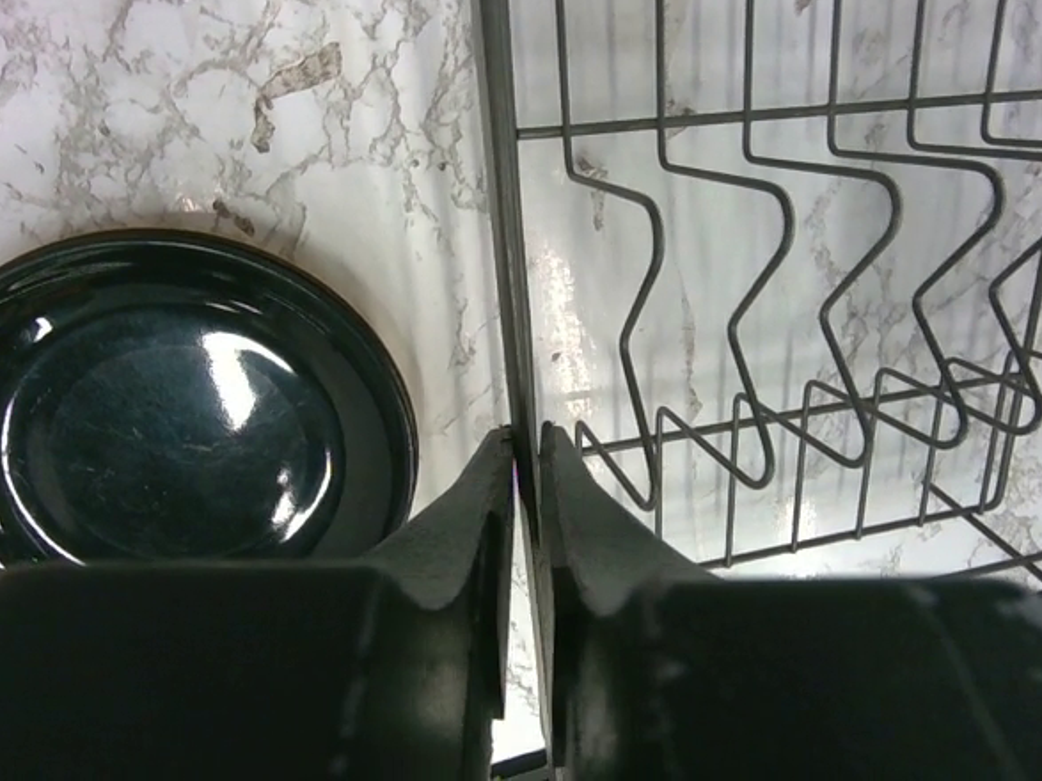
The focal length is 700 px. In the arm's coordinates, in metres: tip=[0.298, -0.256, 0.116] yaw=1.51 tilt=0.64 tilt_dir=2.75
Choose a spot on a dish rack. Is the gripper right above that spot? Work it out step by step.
Dish rack: at (977, 403)
Spot straight below the gripper: (463, 331)
Offset right in the image ≈ 0.231 m
Offset up in the image ≈ -0.049 m
Image right, in the arm's axes = (cos(yaw), sin(yaw)) = (cos(1.51), sin(1.51)) = (0.061, 0.998)
Image up, in the arm's axes = (-sin(yaw), cos(yaw)) = (-0.998, 0.061)
Move = offset right × image right + offset up × image up = 0.231 × (0.061, 0.998) + (-0.049) × (-0.998, 0.061) = (0.063, 0.228) m
Target = tip + move = (0.298, -0.256) + (0.063, 0.228) = (0.361, -0.028) m
Length of the move = √(0.063² + 0.228²) = 0.237 m
Lined up (within 0.02 m)? 0.237 ≥ 0.02, so no
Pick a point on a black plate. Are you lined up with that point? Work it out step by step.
Black plate: at (173, 398)
Spot straight below the gripper: (463, 331)
Offset right in the image ≈ -0.095 m
Offset up in the image ≈ -0.013 m
Image right, in the arm's axes = (cos(yaw), sin(yaw)) = (cos(1.51), sin(1.51)) = (0.061, 0.998)
Image up, in the arm's axes = (-sin(yaw), cos(yaw)) = (-0.998, 0.061)
Move = offset right × image right + offset up × image up = -0.095 × (0.061, 0.998) + (-0.013) × (-0.998, 0.061) = (0.007, -0.096) m
Target = tip + move = (0.298, -0.256) + (0.007, -0.096) = (0.305, -0.352) m
Length of the move = √(0.007² + (-0.096)²) = 0.096 m
Lined up (within 0.02 m)? 0.096 ≥ 0.02, so no
